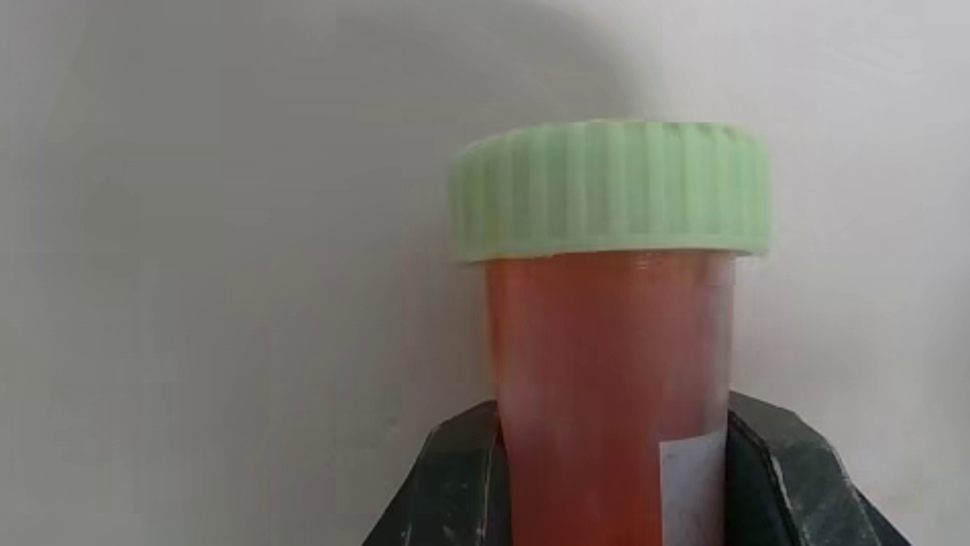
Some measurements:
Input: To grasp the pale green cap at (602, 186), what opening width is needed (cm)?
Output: about 1.1 centimeters
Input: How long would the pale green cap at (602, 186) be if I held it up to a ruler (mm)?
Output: about 31 millimeters
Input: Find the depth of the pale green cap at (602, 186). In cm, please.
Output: about 7.1 centimeters
